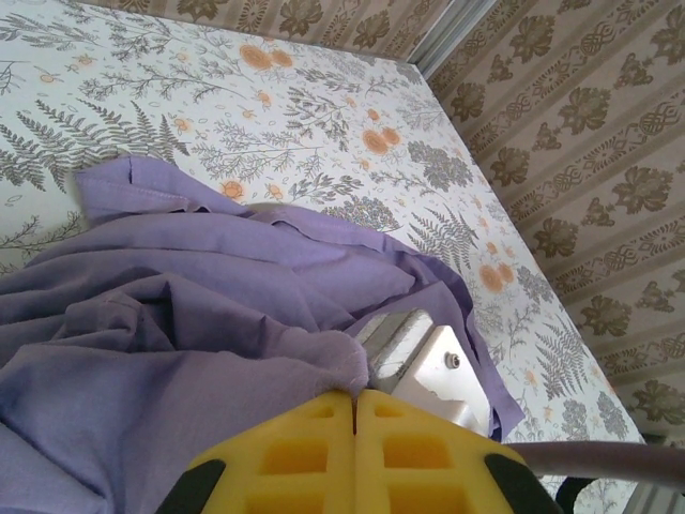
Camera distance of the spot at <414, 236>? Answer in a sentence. The picture puts the spot at <414, 236> at a depth of 20.0 in.
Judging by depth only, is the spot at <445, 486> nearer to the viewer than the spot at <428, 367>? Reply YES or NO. YES.
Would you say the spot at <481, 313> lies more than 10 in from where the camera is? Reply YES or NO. YES.
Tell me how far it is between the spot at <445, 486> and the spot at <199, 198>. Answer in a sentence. The actual distance between the spot at <445, 486> and the spot at <199, 198> is close to 13.3 in.
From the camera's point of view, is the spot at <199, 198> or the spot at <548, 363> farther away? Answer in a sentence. Of the spot at <548, 363> and the spot at <199, 198>, the camera is farther from the spot at <548, 363>.
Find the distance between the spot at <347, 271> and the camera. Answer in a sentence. The camera is separated from the spot at <347, 271> by 15.3 in.
